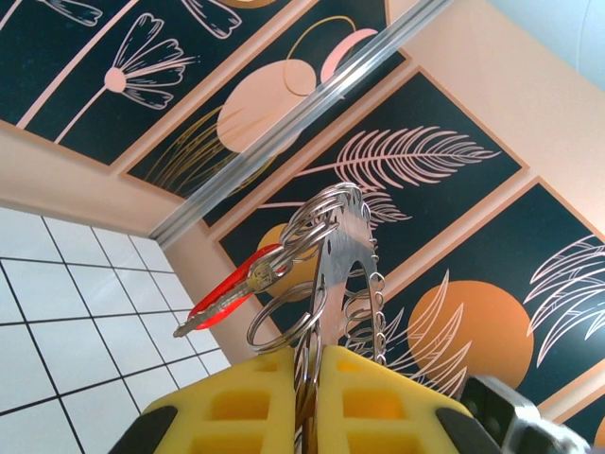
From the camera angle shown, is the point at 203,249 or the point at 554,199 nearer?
the point at 554,199

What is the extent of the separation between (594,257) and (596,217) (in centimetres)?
7.8

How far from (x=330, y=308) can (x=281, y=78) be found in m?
0.739

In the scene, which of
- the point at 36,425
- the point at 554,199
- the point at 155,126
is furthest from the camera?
the point at 554,199

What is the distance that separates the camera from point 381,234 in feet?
2.638

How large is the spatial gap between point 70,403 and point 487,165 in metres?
0.807

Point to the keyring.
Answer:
(342, 248)

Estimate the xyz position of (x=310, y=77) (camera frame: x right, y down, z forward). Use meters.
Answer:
(0.022, -0.334, 0.820)

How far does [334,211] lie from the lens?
110 millimetres

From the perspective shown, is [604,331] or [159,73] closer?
[159,73]

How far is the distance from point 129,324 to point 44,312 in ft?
0.467

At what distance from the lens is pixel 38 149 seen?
0.550m

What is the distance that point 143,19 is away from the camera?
19.44 inches

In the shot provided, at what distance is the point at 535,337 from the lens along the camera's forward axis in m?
0.697

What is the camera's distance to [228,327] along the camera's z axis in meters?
0.850

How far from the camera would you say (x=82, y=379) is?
0.459 meters

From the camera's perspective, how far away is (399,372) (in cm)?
74.9

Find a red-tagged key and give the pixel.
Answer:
[236, 291]

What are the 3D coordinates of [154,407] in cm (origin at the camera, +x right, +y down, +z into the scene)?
(-2.6, 3.1, 6.5)
